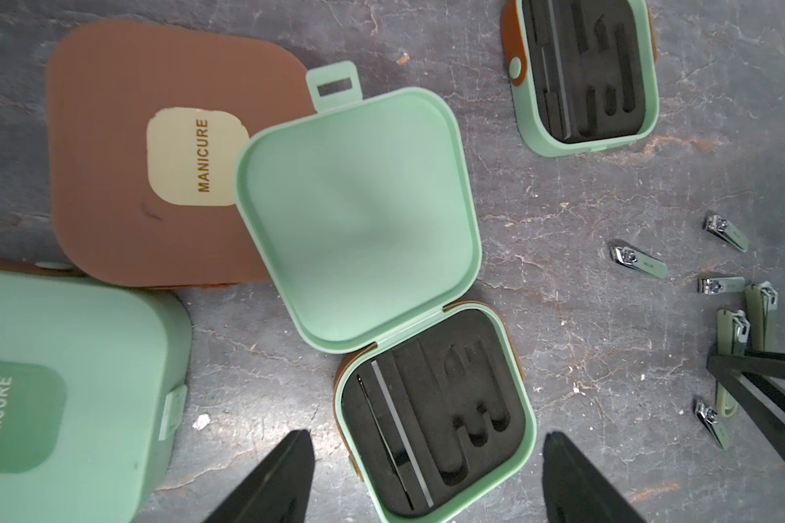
### Does the cream label at (198, 156) fall inside the right half of the frame?
No

### If the robot shifts sideways to the camera's left, does it go toward or away from the brown case at (120, 100)?
Toward

### From the camera's perspective, should a hand pushing the cream label at (198, 156) sideways away from the gripper start on its right or left side?
Right

